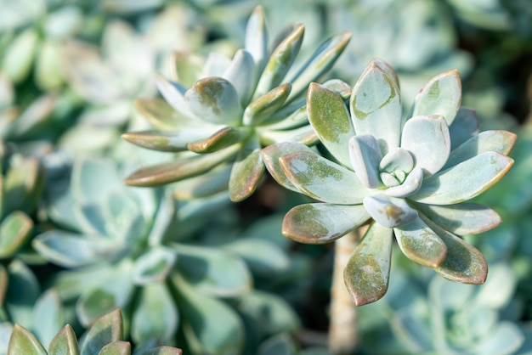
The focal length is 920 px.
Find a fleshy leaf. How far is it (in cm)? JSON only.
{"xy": [179, 168], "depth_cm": 37.6}
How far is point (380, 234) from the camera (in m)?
0.354
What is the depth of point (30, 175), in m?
0.450
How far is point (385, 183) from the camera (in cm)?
35.6
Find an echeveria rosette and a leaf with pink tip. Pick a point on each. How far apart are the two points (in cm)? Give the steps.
Echeveria rosette: pixel (394, 178), depth ≈ 35.7 cm
Leaf with pink tip: pixel (464, 180), depth ≈ 34.8 cm
Difference in the image plane ≈ 2.5 cm
Depth difference = 35.7 - 34.8 = 0.9 cm
Straight-line distance = √(difference in the image plane² + depth difference²) = √(2.5² + 0.9²) = 2.7 cm
